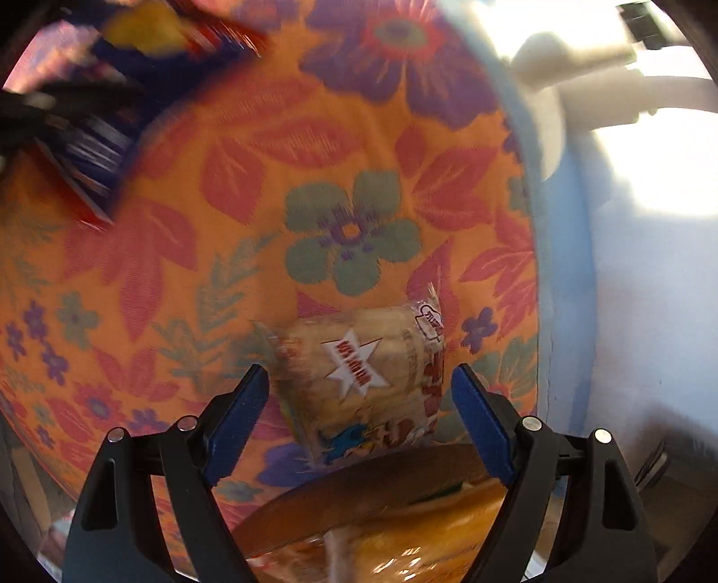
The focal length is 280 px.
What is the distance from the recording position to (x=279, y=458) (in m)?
0.138

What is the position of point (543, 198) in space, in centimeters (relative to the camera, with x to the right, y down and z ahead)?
(11.4, -6.1, 13.8)

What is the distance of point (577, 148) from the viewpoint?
0.465 feet

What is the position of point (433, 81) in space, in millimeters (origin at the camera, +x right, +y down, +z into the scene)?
(33, -97, 95)

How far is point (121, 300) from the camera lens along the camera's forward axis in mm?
94

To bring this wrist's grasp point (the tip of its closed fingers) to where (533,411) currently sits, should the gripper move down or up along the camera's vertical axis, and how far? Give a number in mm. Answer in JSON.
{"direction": "down", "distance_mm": 67}

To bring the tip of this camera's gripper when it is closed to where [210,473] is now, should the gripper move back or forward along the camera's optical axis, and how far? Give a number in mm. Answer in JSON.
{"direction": "back", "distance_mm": 73}

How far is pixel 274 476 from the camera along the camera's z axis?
141mm

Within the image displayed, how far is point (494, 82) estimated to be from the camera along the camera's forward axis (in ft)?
0.314

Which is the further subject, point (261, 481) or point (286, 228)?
point (261, 481)

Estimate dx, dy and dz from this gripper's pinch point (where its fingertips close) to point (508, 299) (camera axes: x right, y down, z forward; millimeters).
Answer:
(87, -35, 18)

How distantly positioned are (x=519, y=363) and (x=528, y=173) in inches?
5.00

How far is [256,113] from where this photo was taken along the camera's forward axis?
93mm

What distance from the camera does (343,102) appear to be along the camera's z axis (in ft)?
0.327

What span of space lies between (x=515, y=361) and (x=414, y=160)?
5.79 inches

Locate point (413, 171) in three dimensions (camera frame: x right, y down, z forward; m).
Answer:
(0.024, -0.054, 0.111)

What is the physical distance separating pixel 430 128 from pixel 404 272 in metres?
0.069

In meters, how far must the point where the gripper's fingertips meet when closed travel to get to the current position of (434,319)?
0.044

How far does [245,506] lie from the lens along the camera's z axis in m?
0.142

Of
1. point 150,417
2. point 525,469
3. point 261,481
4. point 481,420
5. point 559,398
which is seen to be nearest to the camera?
point 525,469

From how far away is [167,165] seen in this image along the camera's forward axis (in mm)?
87

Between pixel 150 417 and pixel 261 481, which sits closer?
pixel 150 417

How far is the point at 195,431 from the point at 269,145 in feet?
0.354

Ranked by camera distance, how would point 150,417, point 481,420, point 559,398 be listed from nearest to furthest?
1. point 481,420
2. point 150,417
3. point 559,398

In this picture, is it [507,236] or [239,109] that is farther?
[507,236]

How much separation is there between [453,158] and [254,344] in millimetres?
123

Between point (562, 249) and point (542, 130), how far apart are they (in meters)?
0.094
